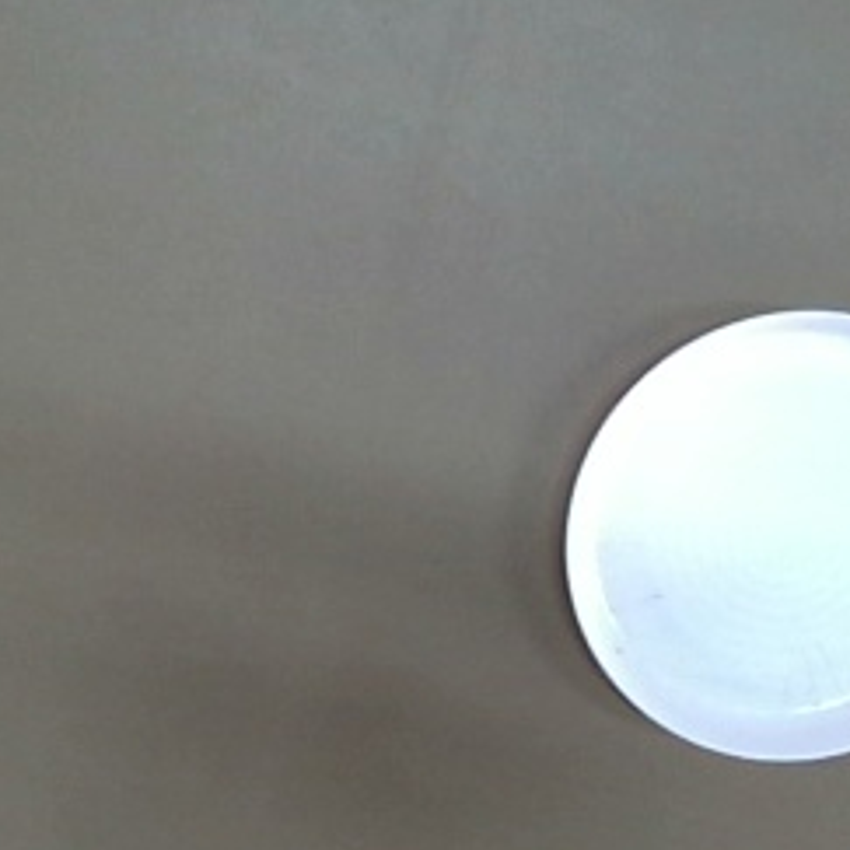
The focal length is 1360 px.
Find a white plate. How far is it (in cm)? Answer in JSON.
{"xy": [802, 515], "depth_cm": 55.3}
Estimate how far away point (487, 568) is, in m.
0.564
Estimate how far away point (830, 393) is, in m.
0.542
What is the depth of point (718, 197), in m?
0.533
